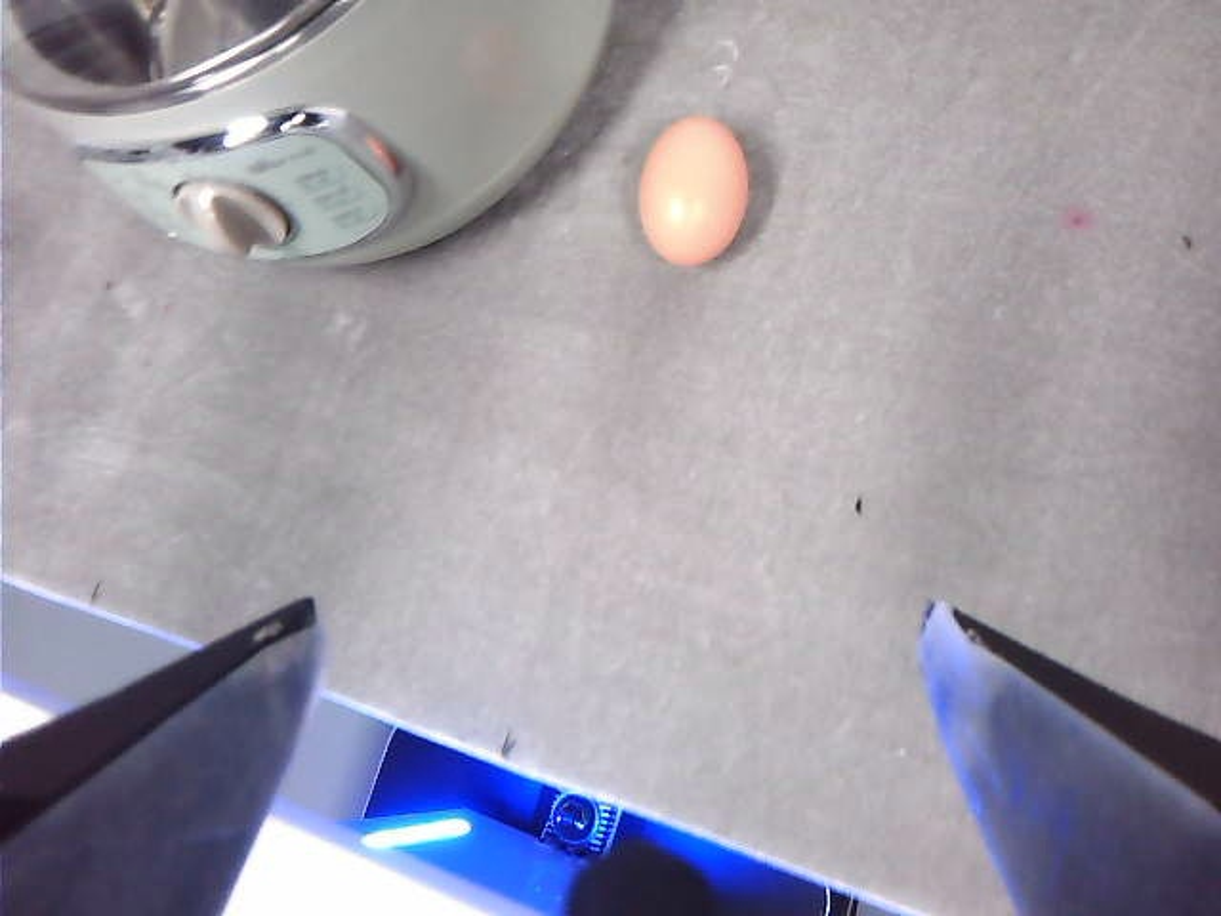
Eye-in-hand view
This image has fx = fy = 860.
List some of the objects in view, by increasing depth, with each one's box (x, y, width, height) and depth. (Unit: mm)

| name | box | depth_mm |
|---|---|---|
| light green electric cooker | [4, 0, 608, 263] | 287 |
| brown egg | [639, 116, 109, 149] | 329 |

